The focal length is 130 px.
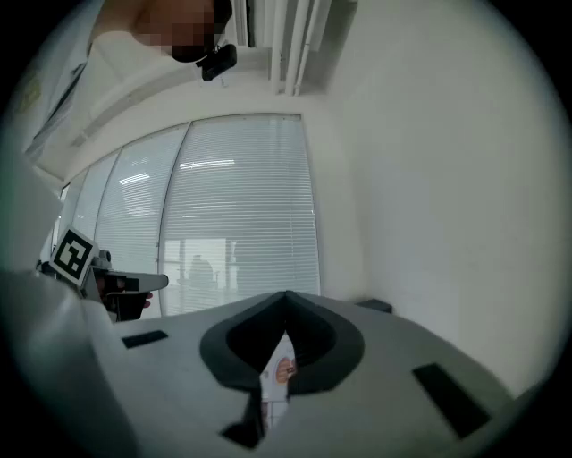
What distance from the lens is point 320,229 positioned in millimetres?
797

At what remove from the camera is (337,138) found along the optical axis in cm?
96.2

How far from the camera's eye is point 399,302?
1.541ft

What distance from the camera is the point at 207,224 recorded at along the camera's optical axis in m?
0.783

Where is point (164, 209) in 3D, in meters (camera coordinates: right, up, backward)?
(-0.877, 0.123, -0.776)

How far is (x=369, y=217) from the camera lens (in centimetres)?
71.2

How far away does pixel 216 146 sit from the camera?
0.899 m

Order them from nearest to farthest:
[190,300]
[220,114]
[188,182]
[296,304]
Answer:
[296,304]
[190,300]
[188,182]
[220,114]

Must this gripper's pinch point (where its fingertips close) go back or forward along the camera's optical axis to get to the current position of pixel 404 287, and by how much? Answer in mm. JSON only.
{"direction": "forward", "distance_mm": 347}

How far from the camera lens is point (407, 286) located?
440mm

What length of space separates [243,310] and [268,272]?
72.8 cm

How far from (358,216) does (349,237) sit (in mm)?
154

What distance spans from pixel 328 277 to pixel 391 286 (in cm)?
34.3

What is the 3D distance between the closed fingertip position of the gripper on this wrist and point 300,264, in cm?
70.5

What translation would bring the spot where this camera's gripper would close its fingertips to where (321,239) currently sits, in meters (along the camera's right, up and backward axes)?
(0.213, -0.021, -0.679)

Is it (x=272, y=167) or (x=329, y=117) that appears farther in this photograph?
(x=329, y=117)

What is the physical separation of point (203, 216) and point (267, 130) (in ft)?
2.733

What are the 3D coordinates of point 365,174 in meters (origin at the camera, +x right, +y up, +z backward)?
(0.473, 0.310, -0.710)

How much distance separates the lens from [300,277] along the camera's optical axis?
770 millimetres

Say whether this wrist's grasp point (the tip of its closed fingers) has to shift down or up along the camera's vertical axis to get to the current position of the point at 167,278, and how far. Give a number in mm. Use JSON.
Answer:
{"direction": "down", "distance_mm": 36}

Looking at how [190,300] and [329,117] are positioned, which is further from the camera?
[329,117]

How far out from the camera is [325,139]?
37.31 inches

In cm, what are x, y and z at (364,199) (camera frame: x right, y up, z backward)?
(47.2, 16.9, -74.8)

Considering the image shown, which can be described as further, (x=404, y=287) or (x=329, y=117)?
(x=329, y=117)

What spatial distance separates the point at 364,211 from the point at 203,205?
3.366ft

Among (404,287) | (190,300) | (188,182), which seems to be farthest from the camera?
(188,182)

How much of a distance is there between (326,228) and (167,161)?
1.369 m
